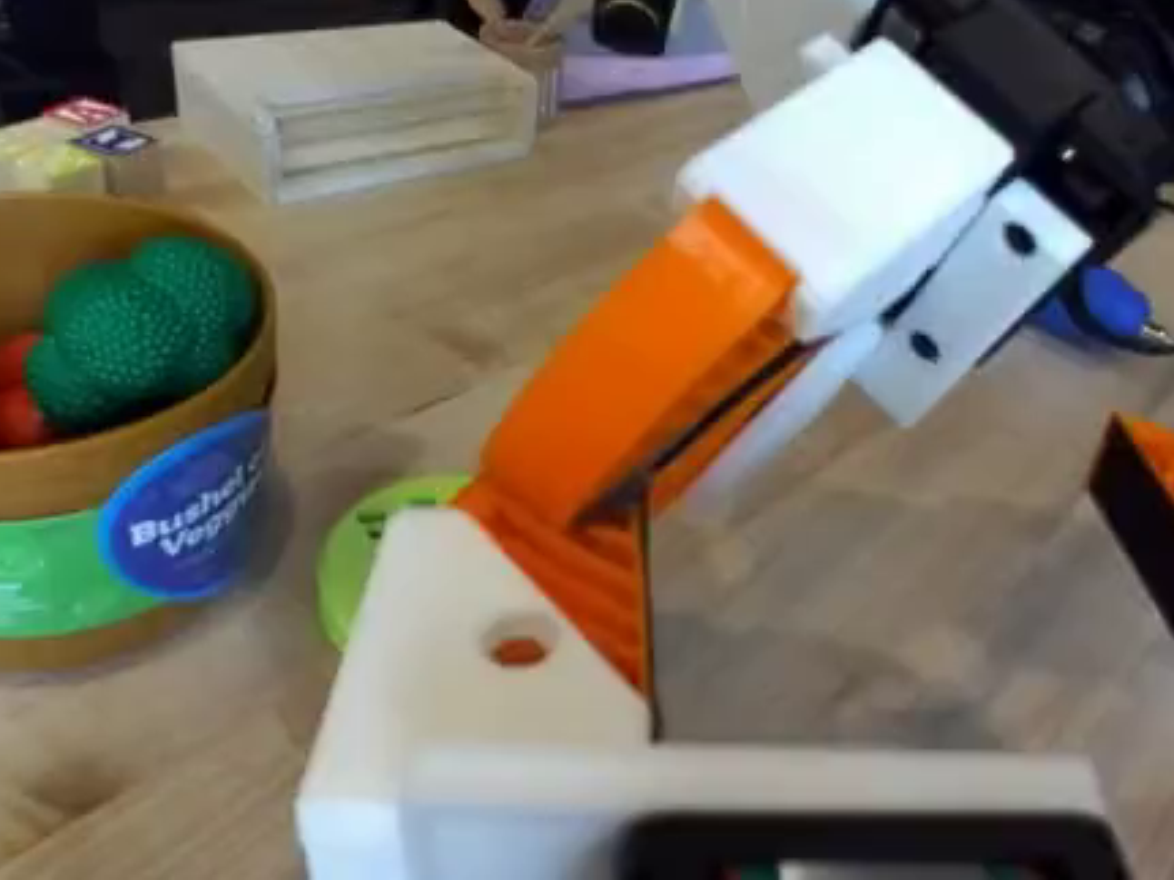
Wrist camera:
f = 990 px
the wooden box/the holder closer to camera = the holder
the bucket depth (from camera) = 9.7 inches
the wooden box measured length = 8.2 inches
